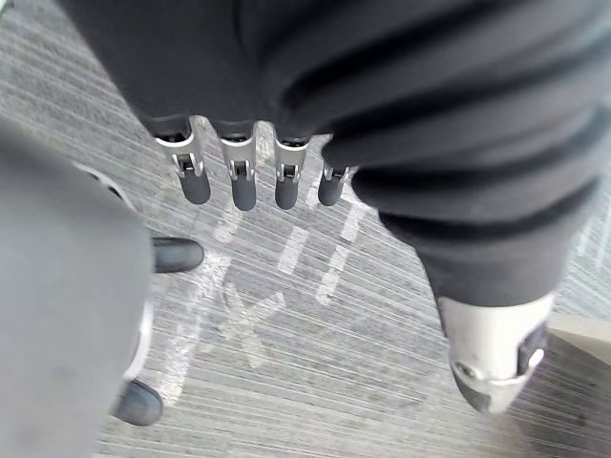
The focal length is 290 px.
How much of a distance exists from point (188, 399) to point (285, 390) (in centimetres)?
18.2

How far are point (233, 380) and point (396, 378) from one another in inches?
14.32

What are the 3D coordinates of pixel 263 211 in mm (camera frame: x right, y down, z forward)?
(-99, -50, 552)

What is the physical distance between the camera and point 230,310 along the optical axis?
1.804ft

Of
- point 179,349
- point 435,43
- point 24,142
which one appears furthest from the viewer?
point 179,349

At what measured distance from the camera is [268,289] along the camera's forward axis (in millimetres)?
570

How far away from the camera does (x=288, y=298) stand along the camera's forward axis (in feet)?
1.911

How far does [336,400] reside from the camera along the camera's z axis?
0.619 meters

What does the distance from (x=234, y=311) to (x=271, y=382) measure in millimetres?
163

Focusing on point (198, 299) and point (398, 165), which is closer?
point (398, 165)

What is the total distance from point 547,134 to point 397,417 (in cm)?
77.3

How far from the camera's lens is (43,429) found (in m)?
0.047

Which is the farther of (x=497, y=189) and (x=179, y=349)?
(x=179, y=349)

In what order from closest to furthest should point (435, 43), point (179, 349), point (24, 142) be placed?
point (435, 43) → point (24, 142) → point (179, 349)

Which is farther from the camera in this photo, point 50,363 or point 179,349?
point 179,349

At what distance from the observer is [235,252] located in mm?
543

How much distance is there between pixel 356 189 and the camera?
0.064 m

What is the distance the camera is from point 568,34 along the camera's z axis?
35mm

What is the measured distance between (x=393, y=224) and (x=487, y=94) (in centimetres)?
3.1

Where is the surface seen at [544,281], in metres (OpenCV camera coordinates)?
(0.049, 0.009, 0.062)

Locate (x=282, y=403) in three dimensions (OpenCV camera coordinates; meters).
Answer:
(-0.066, 0.334, 0.582)

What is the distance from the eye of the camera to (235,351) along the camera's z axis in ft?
1.817

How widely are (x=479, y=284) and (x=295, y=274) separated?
1.733 ft
